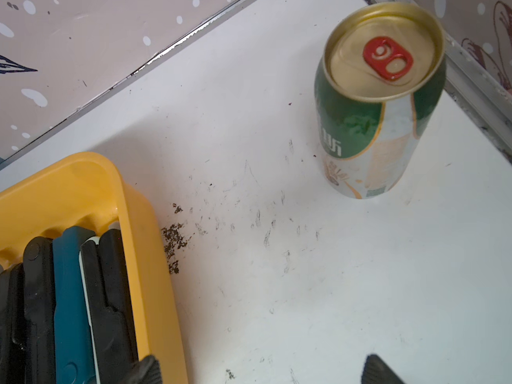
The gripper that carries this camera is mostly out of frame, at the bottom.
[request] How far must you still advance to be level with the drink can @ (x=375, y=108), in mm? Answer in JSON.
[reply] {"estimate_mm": 70}
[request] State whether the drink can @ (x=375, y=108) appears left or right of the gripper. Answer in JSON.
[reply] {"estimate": "right"}
